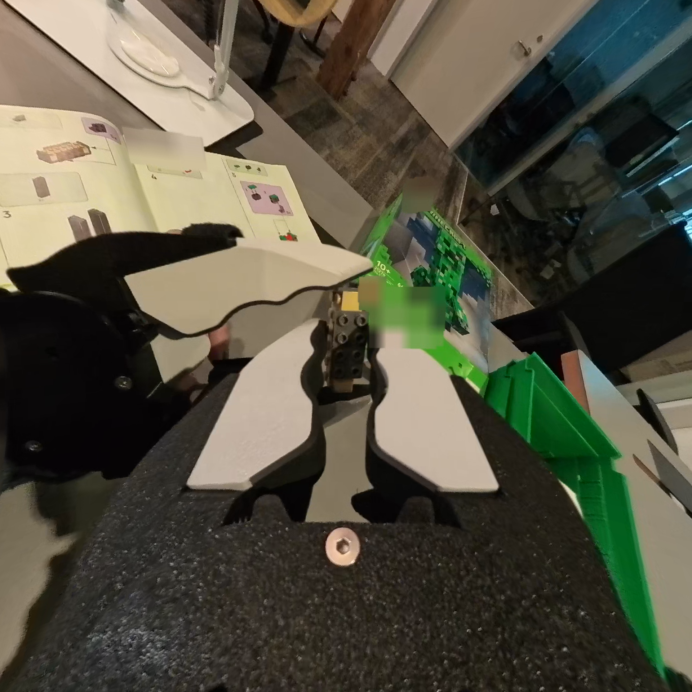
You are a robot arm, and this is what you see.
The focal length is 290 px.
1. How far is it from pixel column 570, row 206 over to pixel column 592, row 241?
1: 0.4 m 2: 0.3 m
1
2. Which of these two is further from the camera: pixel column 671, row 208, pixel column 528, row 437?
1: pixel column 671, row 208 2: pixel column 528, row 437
1
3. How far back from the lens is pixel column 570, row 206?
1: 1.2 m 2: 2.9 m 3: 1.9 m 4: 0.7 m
2
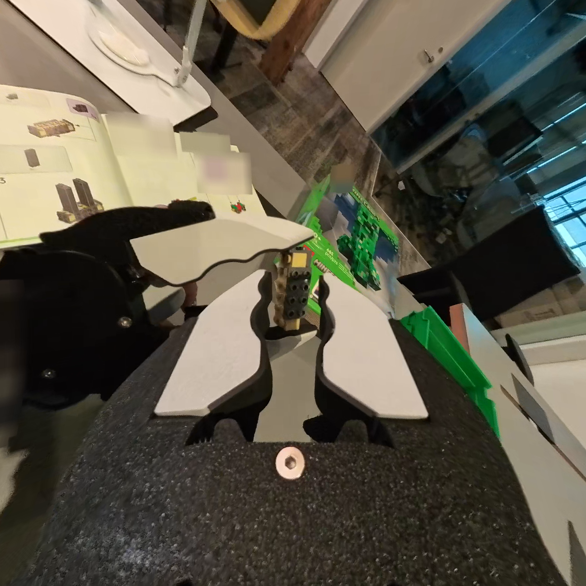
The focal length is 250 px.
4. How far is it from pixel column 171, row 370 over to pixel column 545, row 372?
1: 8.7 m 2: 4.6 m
2
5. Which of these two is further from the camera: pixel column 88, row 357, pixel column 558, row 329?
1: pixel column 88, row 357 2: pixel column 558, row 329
2
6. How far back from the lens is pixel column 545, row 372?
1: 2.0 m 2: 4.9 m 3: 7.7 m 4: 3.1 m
4
